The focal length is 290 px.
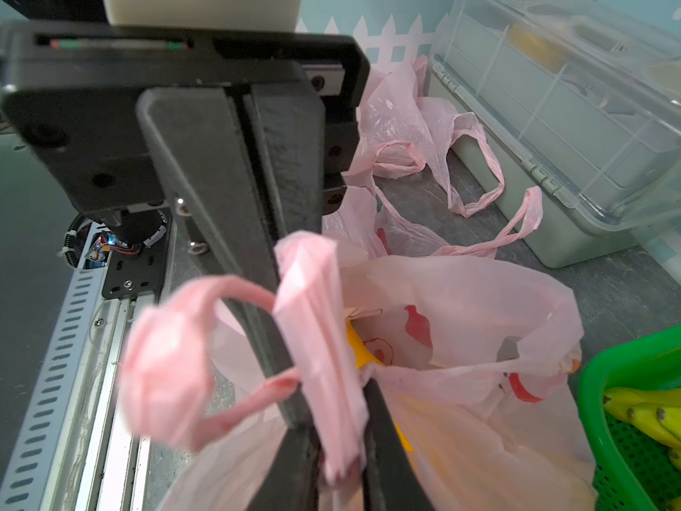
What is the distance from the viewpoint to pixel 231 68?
81 millimetres

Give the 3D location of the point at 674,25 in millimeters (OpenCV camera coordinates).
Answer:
(480, -308, 409)

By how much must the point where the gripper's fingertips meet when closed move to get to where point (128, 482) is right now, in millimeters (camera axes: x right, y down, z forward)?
(-199, 152, 176)

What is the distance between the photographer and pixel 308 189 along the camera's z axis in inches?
3.12

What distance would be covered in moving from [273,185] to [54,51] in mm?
57

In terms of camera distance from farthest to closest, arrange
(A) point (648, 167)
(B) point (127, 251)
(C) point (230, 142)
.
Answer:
(B) point (127, 251) → (A) point (648, 167) → (C) point (230, 142)

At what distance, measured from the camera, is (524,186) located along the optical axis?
1.336 feet

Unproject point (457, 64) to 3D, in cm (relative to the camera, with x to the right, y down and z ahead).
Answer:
(20.3, -30.9, 49.1)

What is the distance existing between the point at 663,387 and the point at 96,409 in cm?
62.3

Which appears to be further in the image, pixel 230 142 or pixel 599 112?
pixel 599 112

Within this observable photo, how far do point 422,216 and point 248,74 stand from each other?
0.419 meters

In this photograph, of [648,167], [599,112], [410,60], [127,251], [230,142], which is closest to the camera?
[230,142]

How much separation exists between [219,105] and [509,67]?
473mm

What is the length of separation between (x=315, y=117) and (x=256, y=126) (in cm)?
1.8

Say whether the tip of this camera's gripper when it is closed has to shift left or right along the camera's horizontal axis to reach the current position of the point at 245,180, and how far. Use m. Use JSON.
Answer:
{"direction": "left", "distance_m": 0.023}

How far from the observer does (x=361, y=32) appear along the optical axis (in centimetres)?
56.3

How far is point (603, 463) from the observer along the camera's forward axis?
0.226 meters

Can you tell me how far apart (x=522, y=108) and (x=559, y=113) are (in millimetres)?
55

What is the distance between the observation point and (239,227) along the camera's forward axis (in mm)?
71

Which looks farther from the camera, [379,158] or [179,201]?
[379,158]

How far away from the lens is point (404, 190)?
49.8cm

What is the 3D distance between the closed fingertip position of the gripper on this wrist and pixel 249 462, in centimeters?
11.5

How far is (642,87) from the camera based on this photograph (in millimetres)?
290

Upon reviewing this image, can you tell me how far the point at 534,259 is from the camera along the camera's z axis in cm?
43.2

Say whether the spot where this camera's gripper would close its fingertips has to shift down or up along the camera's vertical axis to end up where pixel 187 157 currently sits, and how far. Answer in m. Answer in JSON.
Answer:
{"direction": "up", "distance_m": 0.070}

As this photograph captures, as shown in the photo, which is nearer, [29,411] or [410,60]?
[29,411]

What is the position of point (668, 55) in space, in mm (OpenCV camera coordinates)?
(376, -214, 327)
